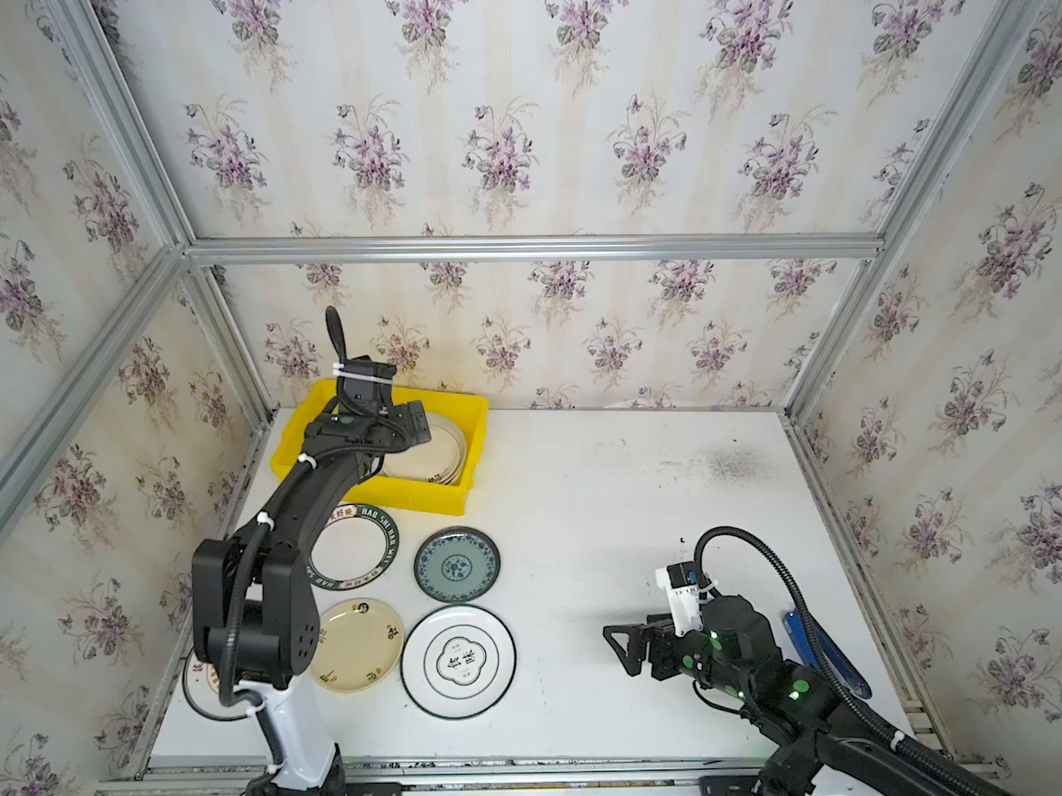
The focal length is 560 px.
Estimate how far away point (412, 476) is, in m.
1.08
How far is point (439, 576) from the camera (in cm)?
97.4
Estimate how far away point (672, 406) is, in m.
1.29
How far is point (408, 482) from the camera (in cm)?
107.2
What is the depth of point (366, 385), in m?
0.71
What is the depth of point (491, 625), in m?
0.91
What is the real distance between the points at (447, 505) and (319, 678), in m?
0.36
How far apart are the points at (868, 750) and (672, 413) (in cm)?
83.8
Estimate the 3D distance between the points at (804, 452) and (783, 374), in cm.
17.7
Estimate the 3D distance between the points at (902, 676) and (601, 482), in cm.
58.2
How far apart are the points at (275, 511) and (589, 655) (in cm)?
53.5
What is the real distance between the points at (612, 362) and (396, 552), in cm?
60.9
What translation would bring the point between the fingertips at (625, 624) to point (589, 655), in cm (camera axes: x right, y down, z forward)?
-4.6, 6.2, 5.2
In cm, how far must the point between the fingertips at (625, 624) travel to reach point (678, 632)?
10.5
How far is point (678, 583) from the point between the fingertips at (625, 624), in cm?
12.9
